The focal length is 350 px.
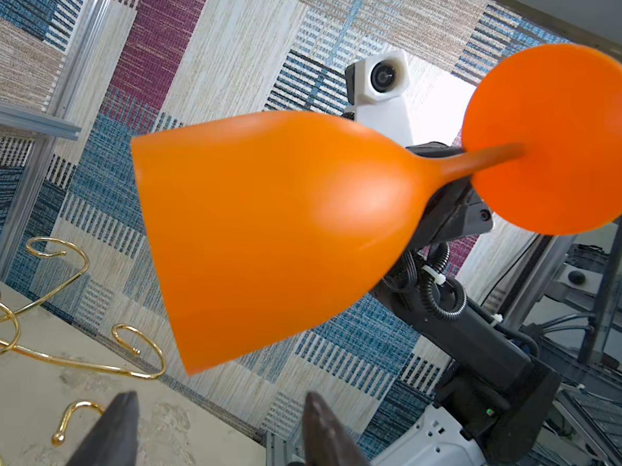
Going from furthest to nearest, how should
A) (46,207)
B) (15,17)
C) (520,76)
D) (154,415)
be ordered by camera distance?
(46,207), (154,415), (15,17), (520,76)

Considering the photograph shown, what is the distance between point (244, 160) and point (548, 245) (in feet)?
2.727

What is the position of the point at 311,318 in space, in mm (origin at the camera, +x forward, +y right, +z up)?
(119, -2, -26)

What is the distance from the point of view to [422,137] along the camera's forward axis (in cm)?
76.1

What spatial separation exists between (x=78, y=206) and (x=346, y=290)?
799mm

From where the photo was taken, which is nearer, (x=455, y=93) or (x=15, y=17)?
(x=15, y=17)

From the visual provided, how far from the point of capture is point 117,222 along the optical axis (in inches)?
28.30

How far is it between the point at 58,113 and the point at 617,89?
844 mm

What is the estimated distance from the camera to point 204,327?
10.0 centimetres

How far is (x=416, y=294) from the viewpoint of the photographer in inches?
14.83

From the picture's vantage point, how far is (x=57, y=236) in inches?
27.84

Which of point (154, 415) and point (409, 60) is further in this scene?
point (409, 60)

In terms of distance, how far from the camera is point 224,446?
68.8 centimetres

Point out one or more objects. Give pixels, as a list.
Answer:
- orange wine glass [267,233]

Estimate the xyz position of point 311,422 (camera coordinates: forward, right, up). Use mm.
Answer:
(94, -1, -44)

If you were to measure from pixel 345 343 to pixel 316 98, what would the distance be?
1.598 ft

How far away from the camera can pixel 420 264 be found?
14.85 inches

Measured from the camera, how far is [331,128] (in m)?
0.121
